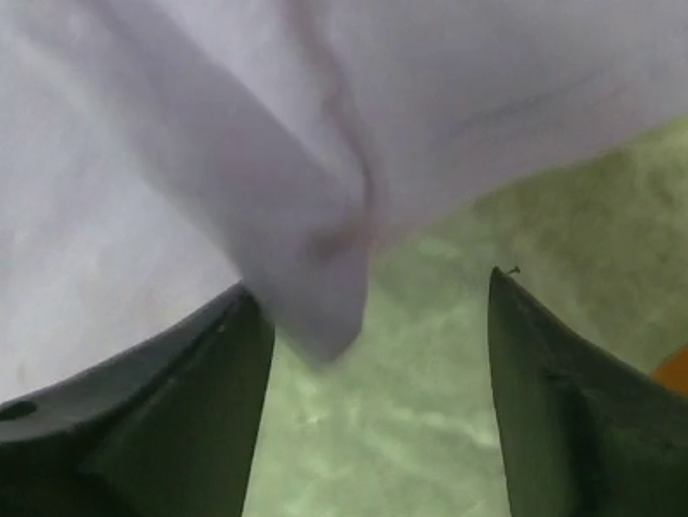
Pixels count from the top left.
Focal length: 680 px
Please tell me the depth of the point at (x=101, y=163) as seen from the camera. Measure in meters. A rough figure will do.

It's roughly 0.16 meters from the lens.

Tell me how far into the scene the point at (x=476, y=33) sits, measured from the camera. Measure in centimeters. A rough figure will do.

That's 15 centimeters.

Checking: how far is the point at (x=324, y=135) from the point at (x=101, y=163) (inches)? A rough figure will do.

Somewhere around 2 inches.

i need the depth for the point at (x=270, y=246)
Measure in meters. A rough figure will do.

Depth: 0.18 meters.

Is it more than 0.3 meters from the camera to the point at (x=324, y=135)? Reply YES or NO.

NO

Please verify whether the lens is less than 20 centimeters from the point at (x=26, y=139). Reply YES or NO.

YES

